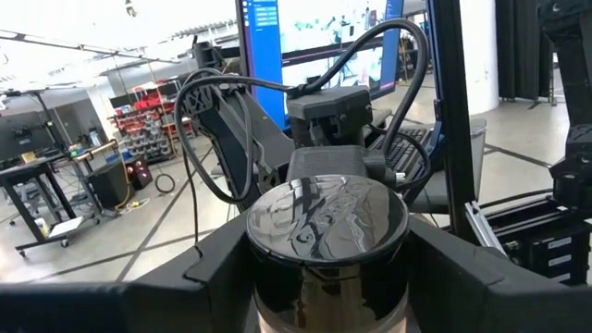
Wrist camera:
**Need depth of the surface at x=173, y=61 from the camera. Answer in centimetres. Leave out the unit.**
473.4

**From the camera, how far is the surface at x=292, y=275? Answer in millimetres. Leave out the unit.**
76

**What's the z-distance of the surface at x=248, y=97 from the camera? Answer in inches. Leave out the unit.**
14.7

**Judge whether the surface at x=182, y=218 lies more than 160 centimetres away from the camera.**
yes

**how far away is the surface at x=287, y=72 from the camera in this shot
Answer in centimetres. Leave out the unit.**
79.0

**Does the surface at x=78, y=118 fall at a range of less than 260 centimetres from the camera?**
no

